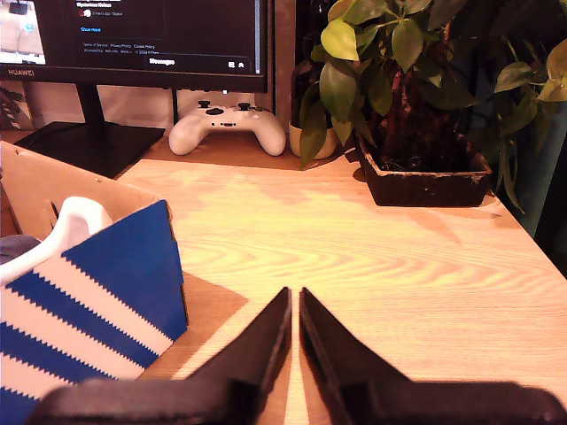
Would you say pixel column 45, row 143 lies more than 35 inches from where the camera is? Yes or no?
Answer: No.
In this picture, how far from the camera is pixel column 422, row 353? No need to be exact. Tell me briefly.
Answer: Depth: 11 inches.
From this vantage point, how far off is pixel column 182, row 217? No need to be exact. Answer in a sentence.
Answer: That's 16 inches.
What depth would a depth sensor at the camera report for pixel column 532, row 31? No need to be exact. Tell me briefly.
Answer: Roughly 14 inches from the viewpoint.
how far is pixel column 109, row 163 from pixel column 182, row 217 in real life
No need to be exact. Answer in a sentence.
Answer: I'd say 6 inches.
